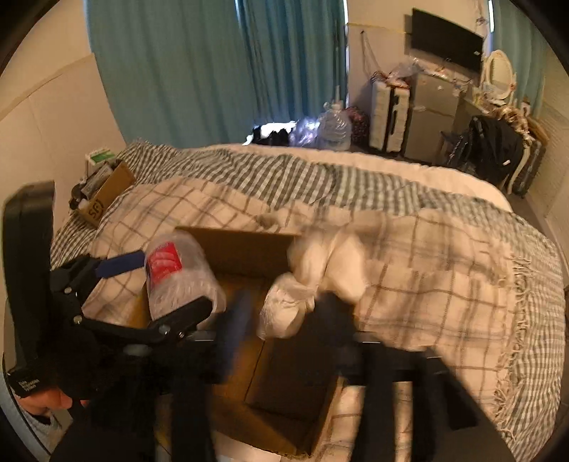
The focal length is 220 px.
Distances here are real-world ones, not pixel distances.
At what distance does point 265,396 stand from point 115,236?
364 millimetres

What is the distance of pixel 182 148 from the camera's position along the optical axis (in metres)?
1.163

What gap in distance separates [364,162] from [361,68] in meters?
1.667

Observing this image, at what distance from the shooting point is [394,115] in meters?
1.356

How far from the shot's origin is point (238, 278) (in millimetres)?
302

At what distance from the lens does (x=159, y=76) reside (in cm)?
78.7

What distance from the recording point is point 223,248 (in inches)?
10.02

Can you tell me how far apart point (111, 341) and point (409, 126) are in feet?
6.490

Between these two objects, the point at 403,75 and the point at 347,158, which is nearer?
the point at 347,158

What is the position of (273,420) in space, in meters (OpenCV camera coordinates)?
(-0.012, 0.196, 0.175)

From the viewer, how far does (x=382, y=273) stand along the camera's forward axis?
26.2 cm

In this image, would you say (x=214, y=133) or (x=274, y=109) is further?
(x=274, y=109)

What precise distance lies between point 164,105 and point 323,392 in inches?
52.85

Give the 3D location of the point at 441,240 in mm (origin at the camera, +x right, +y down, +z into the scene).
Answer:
(220, 3, 252)

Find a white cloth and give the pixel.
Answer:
(313,281)

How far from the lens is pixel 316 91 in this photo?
5.877 feet

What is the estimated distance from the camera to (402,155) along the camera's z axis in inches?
64.13

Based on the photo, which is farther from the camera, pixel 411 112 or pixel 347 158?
pixel 411 112
